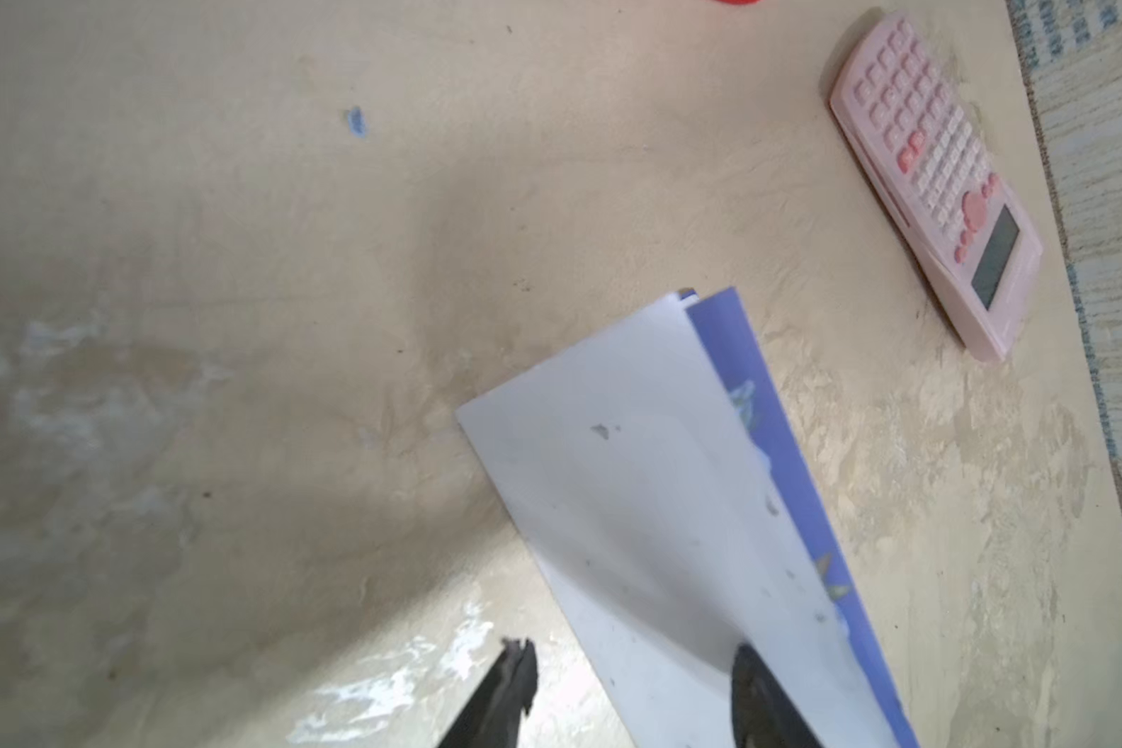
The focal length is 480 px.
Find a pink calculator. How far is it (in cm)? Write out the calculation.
Position in the image: (958, 213)
Opposite edges: (859, 43), (1020, 322)
Size in the image = √((1020 − 859)² + (322 − 43)²) = 322 px
Actual size ≈ 15.5 cm
Depth = focal length × actual size / size in the image = 480 × 15.5 / 322 = 23.1 cm
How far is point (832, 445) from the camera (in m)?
0.194
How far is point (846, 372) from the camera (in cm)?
20.0
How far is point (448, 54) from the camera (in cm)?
12.3
